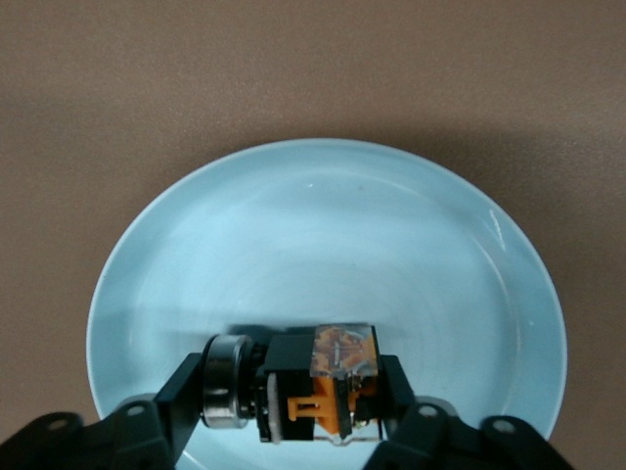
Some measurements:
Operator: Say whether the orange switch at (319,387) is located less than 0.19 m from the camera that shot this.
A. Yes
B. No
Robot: A
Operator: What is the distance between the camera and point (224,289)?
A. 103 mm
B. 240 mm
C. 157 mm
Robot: C
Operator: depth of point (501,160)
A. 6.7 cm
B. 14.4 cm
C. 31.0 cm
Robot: B
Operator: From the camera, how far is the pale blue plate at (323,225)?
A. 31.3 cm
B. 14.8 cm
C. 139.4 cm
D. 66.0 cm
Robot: B
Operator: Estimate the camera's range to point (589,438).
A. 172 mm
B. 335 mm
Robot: A
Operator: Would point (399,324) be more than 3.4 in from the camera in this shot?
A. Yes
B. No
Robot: A
